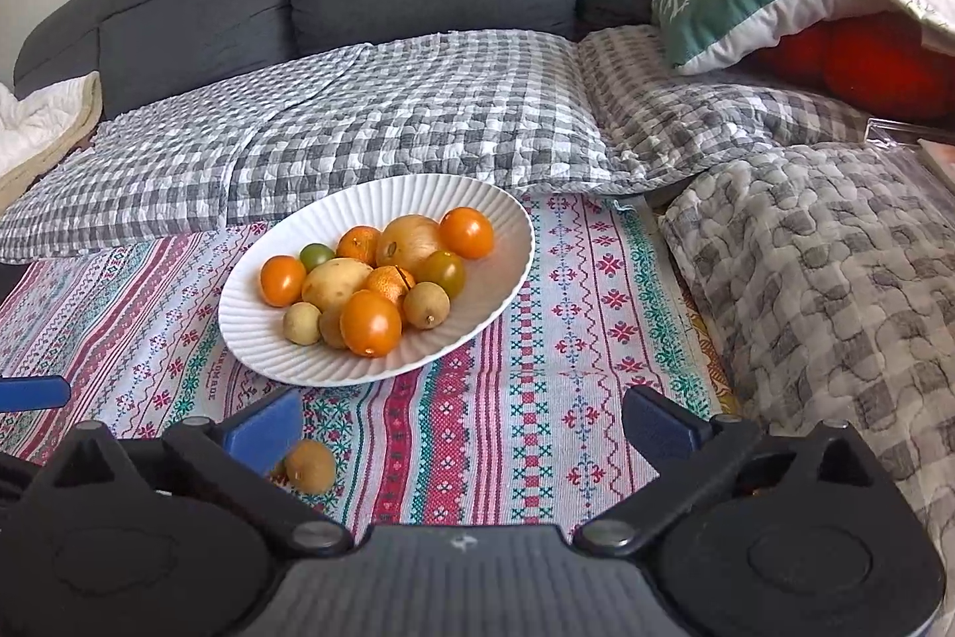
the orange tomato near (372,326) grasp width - 0.034 m.
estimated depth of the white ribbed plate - 0.293 m.
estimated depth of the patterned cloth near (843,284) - 0.193 m.
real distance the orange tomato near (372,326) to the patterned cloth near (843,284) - 0.245 m.
